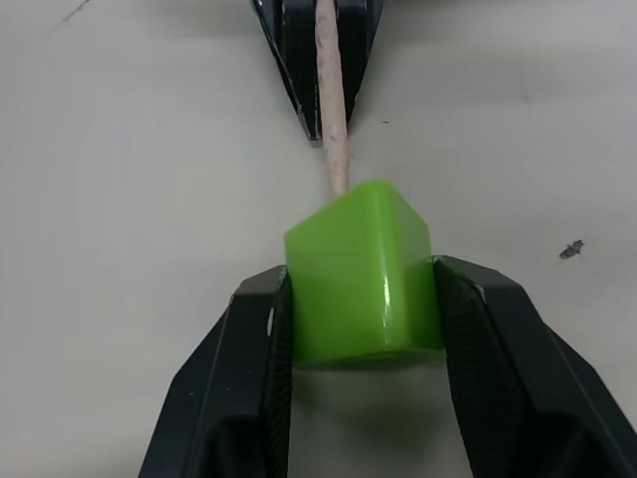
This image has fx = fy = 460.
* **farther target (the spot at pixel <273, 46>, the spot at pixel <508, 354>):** the spot at pixel <273, 46>
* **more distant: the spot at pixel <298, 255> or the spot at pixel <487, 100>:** the spot at pixel <487, 100>
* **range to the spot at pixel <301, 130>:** 4.7 inches
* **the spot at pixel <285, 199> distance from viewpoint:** 4.3 inches
